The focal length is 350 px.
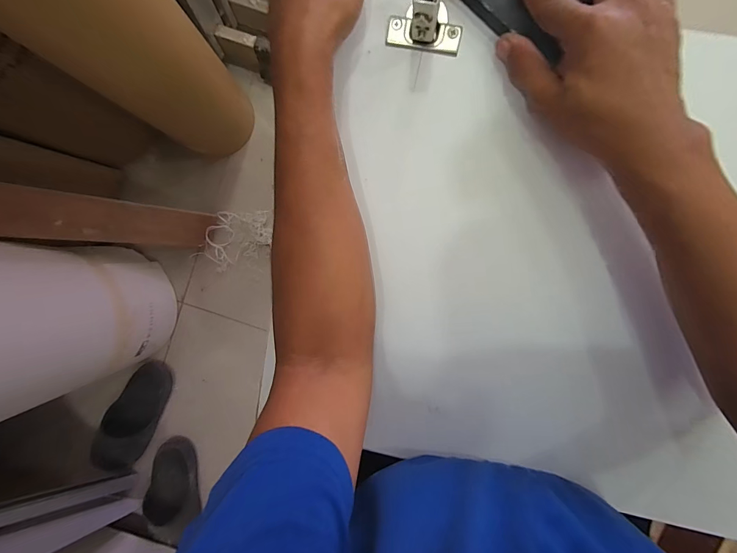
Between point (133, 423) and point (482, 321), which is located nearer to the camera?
point (482, 321)

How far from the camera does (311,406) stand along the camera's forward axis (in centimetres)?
24.5

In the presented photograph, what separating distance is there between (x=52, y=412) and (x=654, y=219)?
110.0 centimetres

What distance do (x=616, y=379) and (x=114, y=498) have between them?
1.011 meters

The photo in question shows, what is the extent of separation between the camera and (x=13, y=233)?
0.530 m

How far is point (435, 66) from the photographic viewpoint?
302 mm

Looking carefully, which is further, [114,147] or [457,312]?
[114,147]

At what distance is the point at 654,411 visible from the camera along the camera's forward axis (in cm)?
33.8

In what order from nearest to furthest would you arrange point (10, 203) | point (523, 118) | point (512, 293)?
point (523, 118) → point (512, 293) → point (10, 203)

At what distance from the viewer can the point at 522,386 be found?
345 millimetres

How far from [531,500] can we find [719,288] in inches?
8.03

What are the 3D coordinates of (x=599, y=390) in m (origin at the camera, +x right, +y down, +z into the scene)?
(0.220, 0.109, 0.335)

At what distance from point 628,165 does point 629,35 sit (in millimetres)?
79

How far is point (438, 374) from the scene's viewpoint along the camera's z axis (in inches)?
13.95

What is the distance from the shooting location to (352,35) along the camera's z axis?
0.305 metres

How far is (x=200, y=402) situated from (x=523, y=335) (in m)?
0.771

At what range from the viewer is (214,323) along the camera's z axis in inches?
32.64

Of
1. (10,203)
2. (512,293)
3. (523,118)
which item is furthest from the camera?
(10,203)

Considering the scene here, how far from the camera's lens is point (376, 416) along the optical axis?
0.360 meters

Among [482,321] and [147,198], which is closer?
[482,321]

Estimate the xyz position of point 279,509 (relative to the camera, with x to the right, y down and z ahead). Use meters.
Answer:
(-0.047, 0.123, 0.185)

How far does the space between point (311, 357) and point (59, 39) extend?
50.5 centimetres

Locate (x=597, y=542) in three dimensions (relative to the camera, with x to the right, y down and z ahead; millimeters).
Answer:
(155, 181, 238)
